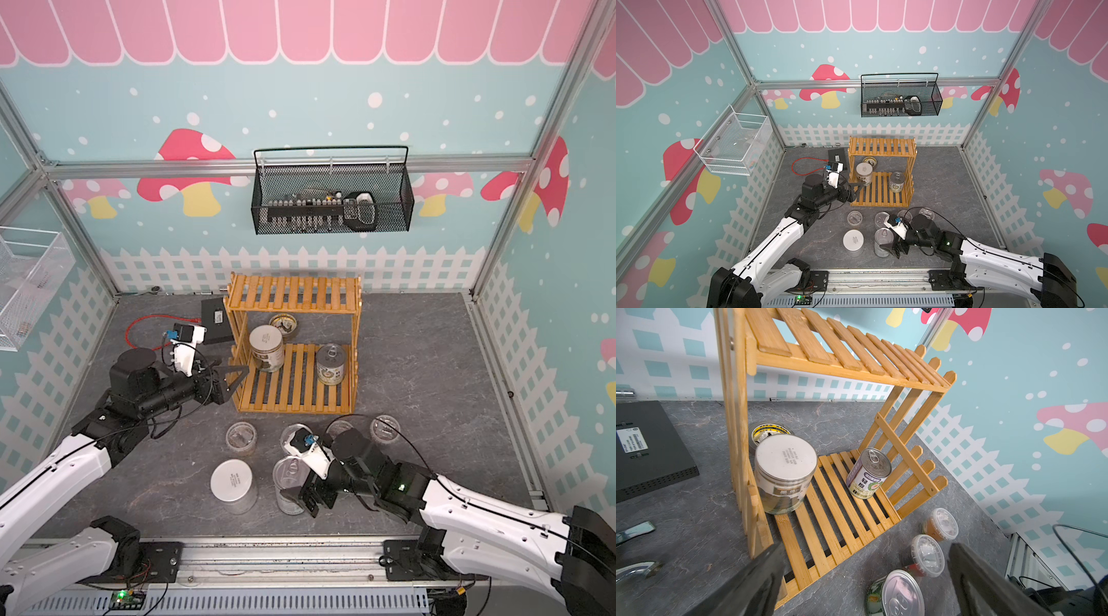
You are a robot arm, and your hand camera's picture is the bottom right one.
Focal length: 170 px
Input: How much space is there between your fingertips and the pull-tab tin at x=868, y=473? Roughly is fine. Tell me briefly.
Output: The gap from the gripper tips to the pull-tab tin at x=868, y=473 is around 24cm.
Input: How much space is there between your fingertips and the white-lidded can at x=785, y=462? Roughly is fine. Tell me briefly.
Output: The gap from the gripper tips to the white-lidded can at x=785, y=462 is around 19cm.
